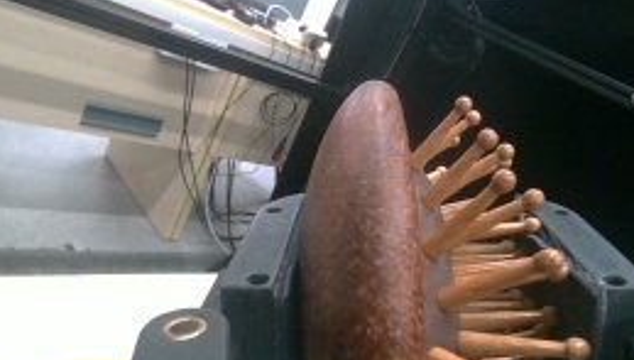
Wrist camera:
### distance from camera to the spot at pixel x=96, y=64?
137.4 cm

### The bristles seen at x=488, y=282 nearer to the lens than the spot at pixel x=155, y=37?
Yes

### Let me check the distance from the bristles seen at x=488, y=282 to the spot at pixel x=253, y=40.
154.3 cm

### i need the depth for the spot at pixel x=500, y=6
138.8 cm

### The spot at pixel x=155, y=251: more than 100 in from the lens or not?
No

